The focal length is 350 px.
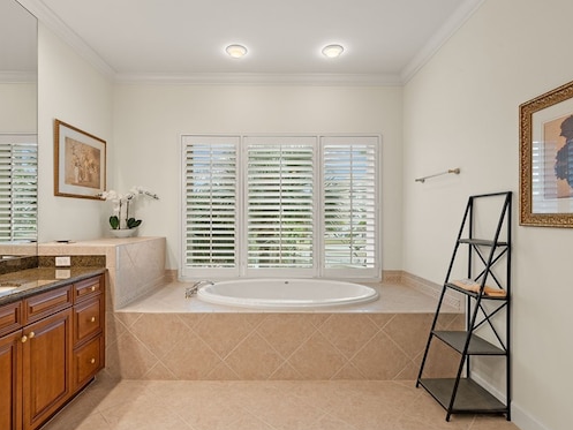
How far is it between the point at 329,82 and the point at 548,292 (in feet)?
9.01

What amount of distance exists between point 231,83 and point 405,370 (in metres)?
3.14

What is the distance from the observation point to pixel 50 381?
191 centimetres

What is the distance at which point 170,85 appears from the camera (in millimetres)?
3693

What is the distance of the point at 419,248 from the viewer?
3379 millimetres

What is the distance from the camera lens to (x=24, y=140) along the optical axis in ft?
7.87

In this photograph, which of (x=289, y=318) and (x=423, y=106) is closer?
(x=289, y=318)

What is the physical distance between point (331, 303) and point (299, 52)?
2227mm

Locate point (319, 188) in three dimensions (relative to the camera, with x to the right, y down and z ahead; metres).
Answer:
(0.35, -0.28, 3.69)

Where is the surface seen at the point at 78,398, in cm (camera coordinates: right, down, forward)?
(-141, 125, 227)

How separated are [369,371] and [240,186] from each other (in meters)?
2.15

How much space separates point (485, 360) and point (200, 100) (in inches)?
135

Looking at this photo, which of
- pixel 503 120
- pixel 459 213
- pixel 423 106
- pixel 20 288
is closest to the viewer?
pixel 20 288

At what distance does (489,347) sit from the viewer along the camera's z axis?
2.17 meters

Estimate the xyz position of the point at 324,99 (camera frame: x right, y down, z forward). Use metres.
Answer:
(0.40, -1.22, 3.74)

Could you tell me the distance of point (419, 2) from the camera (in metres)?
2.52

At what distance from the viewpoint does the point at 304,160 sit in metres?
3.68

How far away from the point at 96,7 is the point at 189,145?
1.44 metres

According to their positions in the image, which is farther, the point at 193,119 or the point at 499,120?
the point at 193,119

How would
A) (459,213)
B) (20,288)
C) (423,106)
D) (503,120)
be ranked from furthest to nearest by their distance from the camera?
(423,106) → (459,213) → (503,120) → (20,288)

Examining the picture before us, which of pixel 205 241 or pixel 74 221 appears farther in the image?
pixel 205 241

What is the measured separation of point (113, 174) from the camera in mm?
3670

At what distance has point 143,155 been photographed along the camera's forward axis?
12.1 feet
